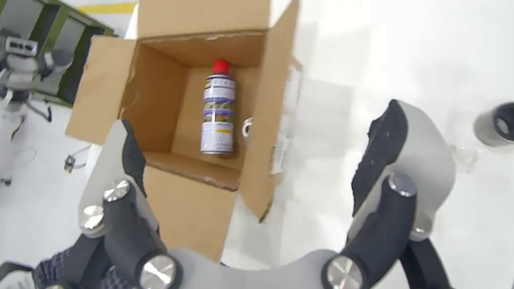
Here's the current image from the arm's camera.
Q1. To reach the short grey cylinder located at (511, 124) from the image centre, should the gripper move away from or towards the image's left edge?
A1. away from

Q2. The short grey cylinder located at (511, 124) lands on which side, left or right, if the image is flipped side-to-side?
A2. left

